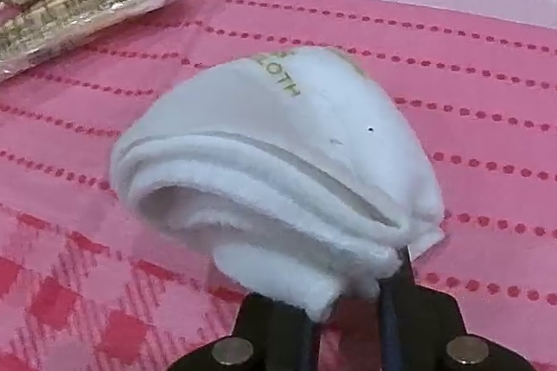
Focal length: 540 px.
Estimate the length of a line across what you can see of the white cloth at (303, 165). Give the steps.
Actual size ≈ 5.3 cm
Opposite edges: (202, 252), (387, 95)
Size in pixels = √((387 − 202)² + (252 − 95)²) = 243 px
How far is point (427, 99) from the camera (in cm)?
18.1
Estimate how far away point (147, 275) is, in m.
0.140
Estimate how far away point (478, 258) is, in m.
0.141
